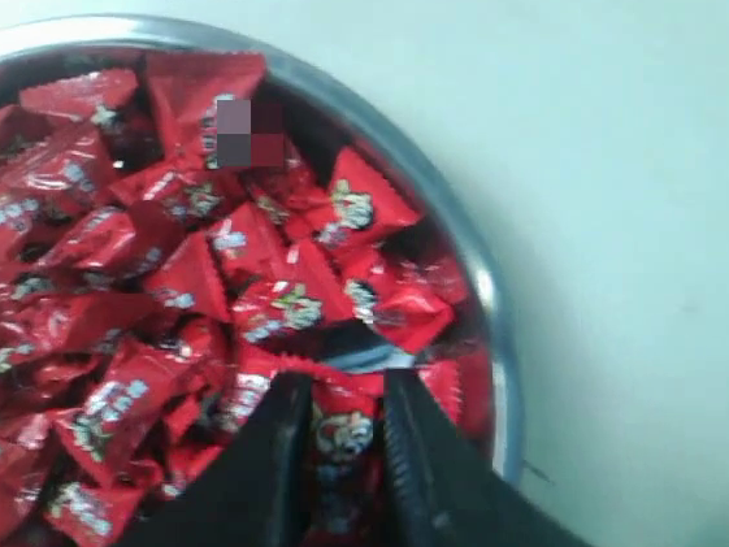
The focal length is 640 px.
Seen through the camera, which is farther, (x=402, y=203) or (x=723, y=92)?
(x=723, y=92)

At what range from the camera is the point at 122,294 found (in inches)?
7.14

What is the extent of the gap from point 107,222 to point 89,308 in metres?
0.026

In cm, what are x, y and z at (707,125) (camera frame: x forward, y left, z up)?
(20.7, -10.9, 4.7)

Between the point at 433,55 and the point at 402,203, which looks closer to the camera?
the point at 402,203

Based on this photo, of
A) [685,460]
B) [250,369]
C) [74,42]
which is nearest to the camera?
[74,42]

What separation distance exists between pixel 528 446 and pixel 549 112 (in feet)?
0.368

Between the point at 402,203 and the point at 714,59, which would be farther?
the point at 714,59

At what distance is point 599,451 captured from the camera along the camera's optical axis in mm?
224

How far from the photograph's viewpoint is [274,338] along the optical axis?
0.203 m

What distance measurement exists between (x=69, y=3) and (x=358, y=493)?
18.4 centimetres

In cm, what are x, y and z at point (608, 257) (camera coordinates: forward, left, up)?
(21.4, -8.0, 0.5)

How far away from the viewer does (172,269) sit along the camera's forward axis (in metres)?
0.194

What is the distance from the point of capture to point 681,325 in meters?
0.217

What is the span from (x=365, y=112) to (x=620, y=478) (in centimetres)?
15.2

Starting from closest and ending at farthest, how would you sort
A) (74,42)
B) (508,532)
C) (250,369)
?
(508,532)
(74,42)
(250,369)

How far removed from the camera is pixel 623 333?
8.57 inches

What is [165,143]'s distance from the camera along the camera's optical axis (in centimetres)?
19.2

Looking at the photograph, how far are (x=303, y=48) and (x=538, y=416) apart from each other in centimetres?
14.6

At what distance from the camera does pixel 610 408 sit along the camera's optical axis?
22.2cm

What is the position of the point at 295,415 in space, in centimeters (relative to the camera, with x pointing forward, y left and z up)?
(9.7, 1.0, -2.1)

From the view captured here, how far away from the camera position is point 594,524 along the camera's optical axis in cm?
22.8

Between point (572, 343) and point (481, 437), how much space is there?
51 millimetres
